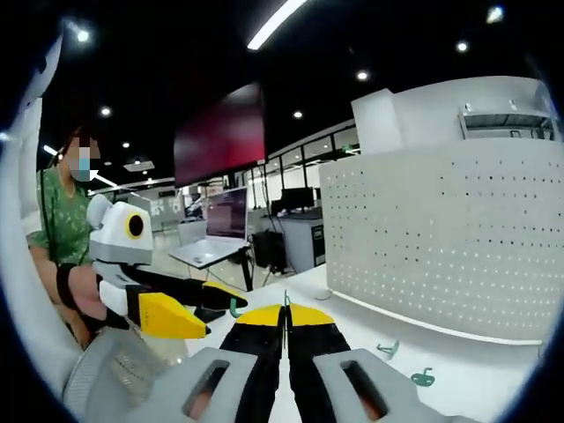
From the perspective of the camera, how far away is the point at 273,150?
5175mm

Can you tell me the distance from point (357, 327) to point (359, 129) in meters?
2.899

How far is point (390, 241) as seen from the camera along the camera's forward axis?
1.135 ft

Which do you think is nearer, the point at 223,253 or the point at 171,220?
the point at 223,253

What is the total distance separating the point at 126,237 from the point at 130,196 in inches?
253.45

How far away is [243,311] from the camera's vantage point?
0.463 meters

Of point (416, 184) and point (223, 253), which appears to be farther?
point (223, 253)

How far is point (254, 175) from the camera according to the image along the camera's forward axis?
5.930m

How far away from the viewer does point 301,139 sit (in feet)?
15.111

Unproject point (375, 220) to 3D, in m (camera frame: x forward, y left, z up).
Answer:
(0.373, -0.198, -0.006)

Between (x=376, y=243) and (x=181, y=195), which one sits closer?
(x=376, y=243)

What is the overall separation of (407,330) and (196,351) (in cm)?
45.3

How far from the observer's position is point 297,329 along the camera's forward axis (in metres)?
0.076

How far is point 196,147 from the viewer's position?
759 mm

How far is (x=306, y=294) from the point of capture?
531 millimetres

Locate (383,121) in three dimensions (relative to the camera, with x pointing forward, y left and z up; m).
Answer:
(2.150, -1.425, 1.400)

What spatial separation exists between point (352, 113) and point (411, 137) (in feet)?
5.430

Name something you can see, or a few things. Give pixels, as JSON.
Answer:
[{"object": "hook", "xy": [286, 300]}]
